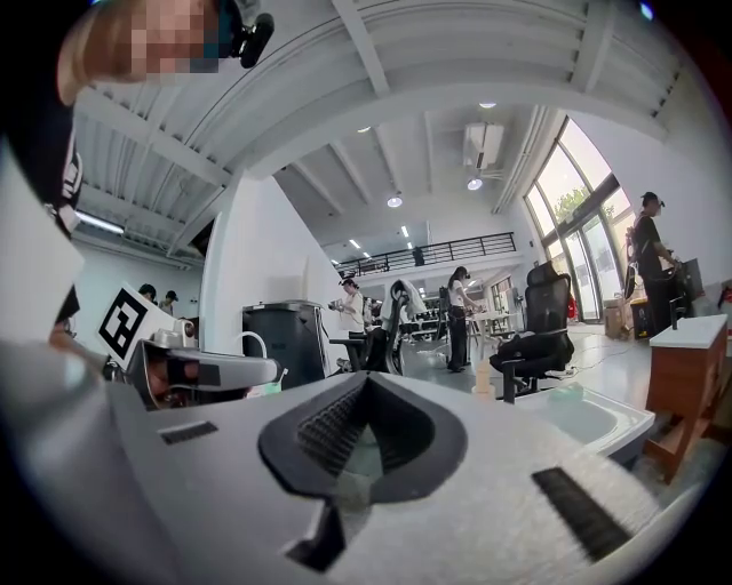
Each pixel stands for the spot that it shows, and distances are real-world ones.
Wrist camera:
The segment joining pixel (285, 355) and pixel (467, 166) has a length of 271in.
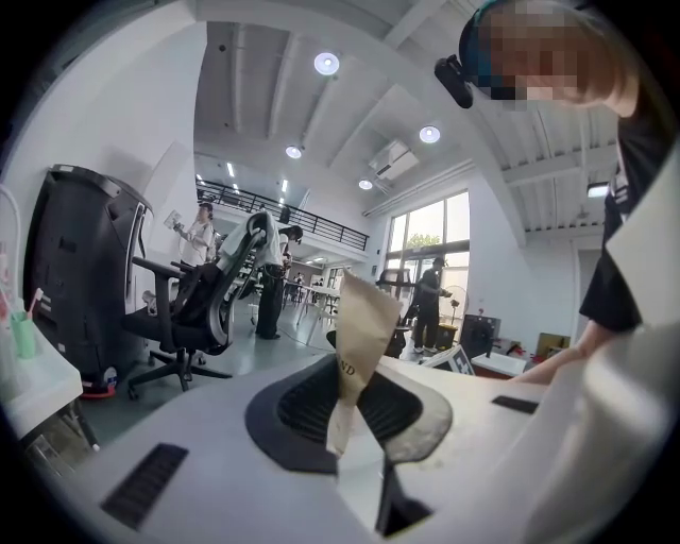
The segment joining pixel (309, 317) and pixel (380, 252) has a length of 138in.
